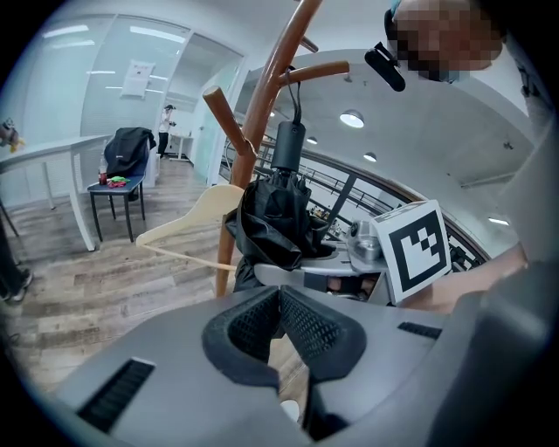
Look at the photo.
Let me know the depth of the stand at <262, 114>. (in cm)
Answer: 15.1 cm
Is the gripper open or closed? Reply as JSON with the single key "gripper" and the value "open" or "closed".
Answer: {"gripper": "closed"}
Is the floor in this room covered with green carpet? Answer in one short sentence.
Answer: No, the floor has a wood-plank look.
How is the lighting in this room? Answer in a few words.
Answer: Bright, with white ceiling lights.
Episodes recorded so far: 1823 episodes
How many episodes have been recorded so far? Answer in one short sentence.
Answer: So far, 1823 episodes have been recorded.
